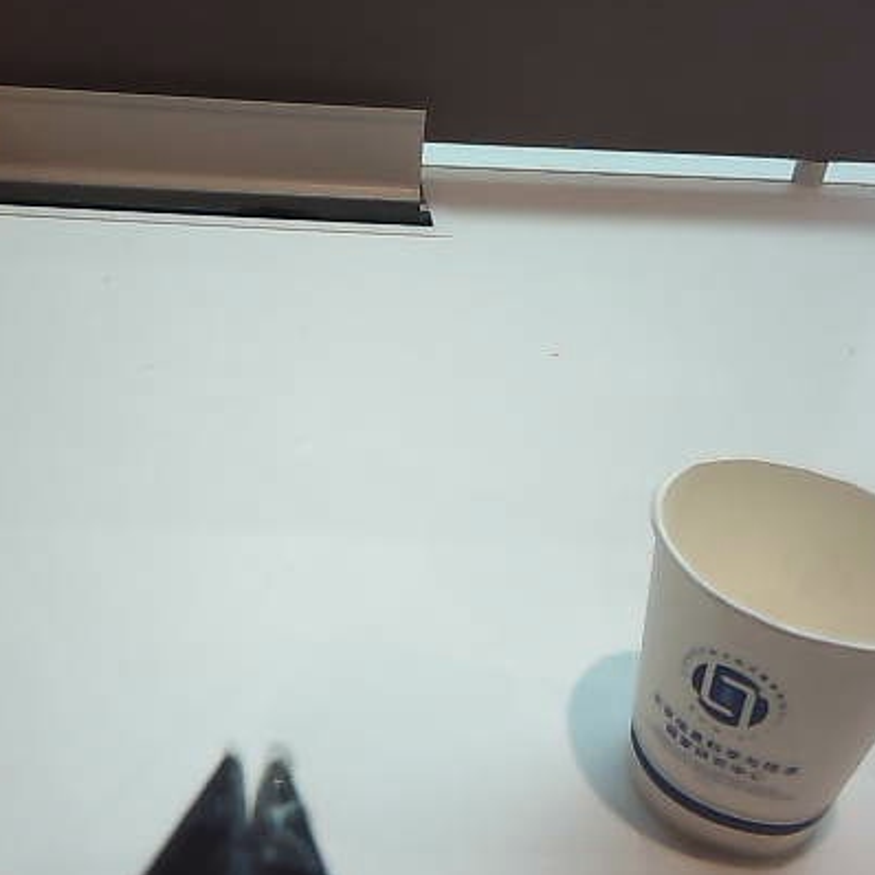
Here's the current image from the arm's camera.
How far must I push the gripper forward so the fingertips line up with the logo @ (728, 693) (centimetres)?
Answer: Still 10.9 cm.
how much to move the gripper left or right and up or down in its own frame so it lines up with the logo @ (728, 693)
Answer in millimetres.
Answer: Aligning the claw with the logo @ (728, 693) in gripper coordinates takes 98 mm to the right and 96 mm down.
